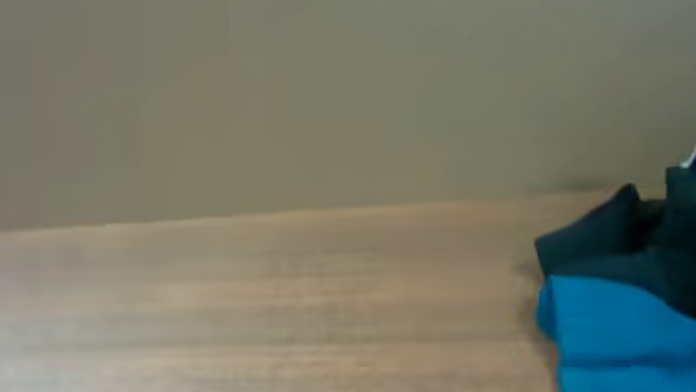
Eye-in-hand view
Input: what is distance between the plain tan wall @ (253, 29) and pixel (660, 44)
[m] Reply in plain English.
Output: Roughly 0.364 meters in a straight line.
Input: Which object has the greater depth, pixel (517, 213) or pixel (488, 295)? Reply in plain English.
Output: Pixel (517, 213) is the farther one.
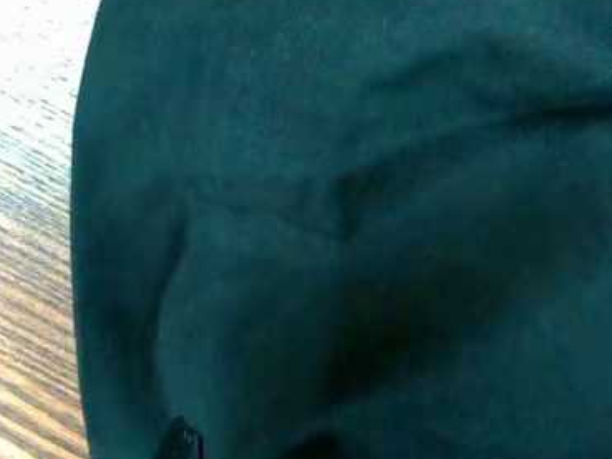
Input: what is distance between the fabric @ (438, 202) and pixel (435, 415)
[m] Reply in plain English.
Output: Roughly 0.043 meters in a straight line.
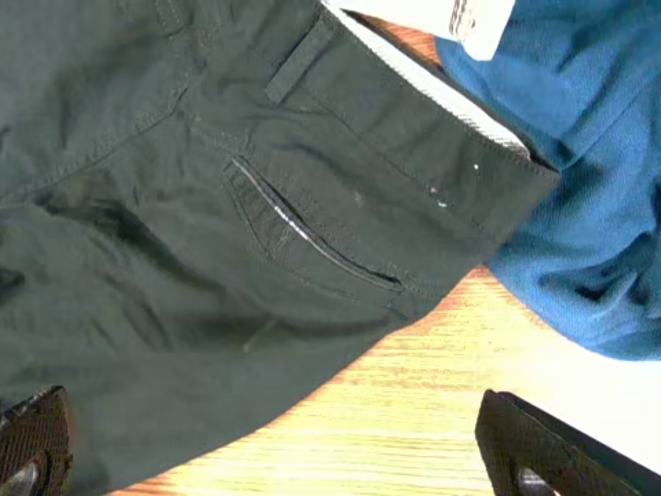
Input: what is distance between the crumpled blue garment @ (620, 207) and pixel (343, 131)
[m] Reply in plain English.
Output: Roughly 0.136 meters in a straight line.
